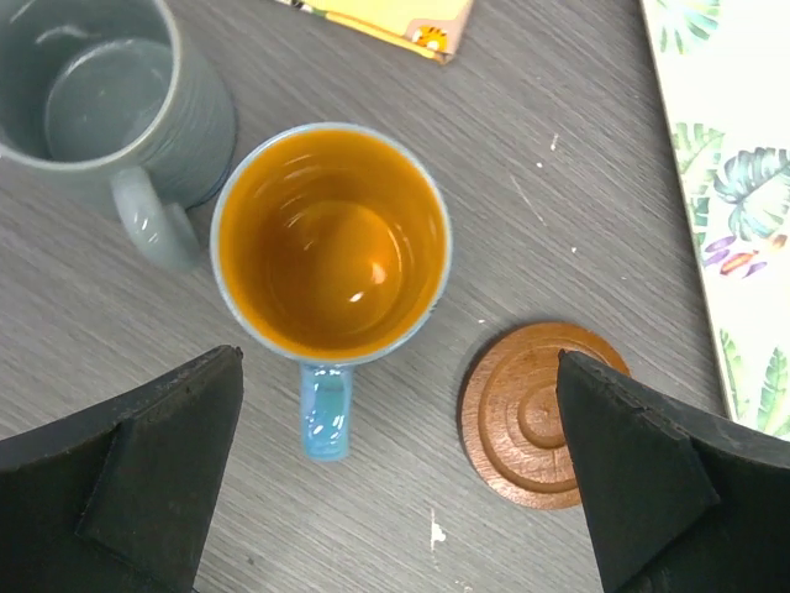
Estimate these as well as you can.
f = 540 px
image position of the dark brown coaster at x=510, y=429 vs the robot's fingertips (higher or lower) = Lower.
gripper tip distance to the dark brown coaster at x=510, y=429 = 0.181 m.
